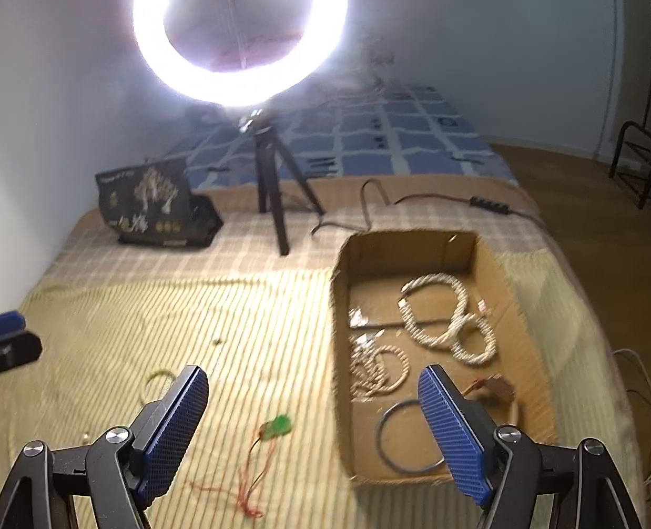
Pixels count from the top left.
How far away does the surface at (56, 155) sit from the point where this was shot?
52.5 centimeters

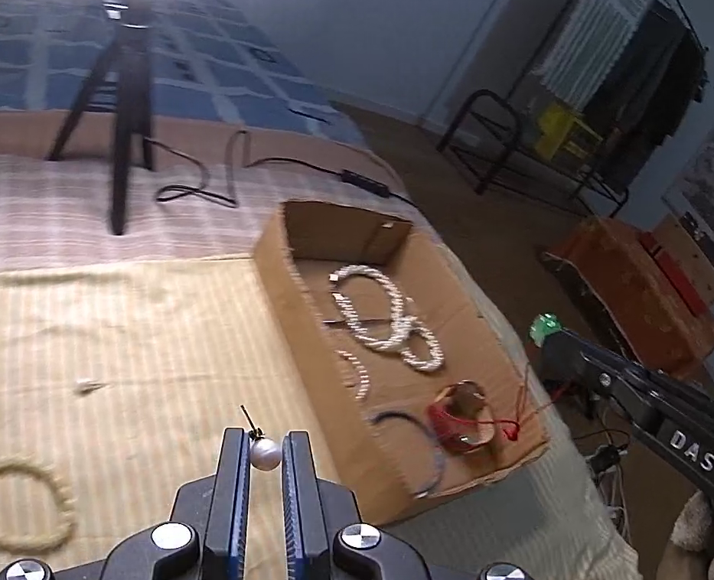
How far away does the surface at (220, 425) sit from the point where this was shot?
28.5 centimeters

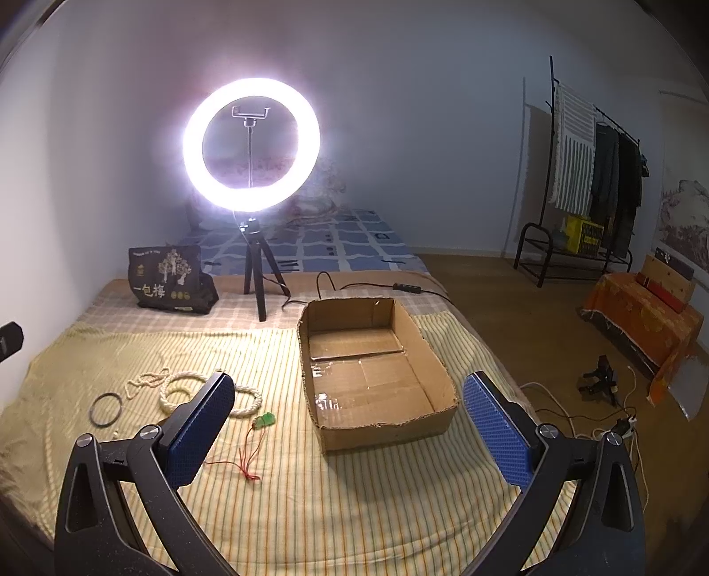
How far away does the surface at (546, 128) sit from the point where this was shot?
147.8 centimeters

